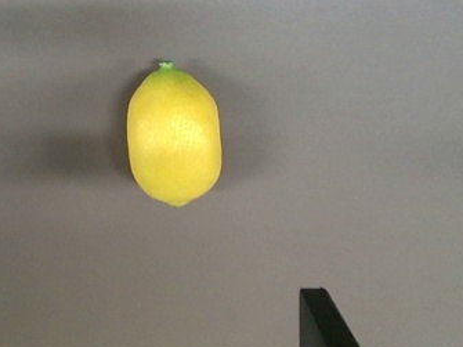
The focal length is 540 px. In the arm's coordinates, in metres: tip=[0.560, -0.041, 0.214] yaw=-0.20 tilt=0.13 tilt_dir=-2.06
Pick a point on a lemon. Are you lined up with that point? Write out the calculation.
Lemon: pixel (173, 134)
Going straight down, the gripper lands at: (167, 140)
Gap right in the image ≈ 0.004 m
Gap up in the image ≈ 0.003 m
Image right, in the arm's axes = (cos(yaw), sin(yaw)) = (cos(-0.20), sin(-0.20)) = (0.980, -0.199)
Image up, in the arm's axes = (-sin(yaw), cos(yaw)) = (0.199, 0.980)
Move = gap right · image right + gap up · image up = 0.004 · (0.980, -0.199) + 0.003 · (0.199, 0.980) = (0.005, 0.002) m
Goal = tip + move = (0.560, -0.041) + (0.005, 0.002) = (0.565, -0.039) m
Length of the move = √(0.005² + 0.002²) = 0.005 m
Lined up (within 0.02 m)? 0.005 < 0.02, so yes
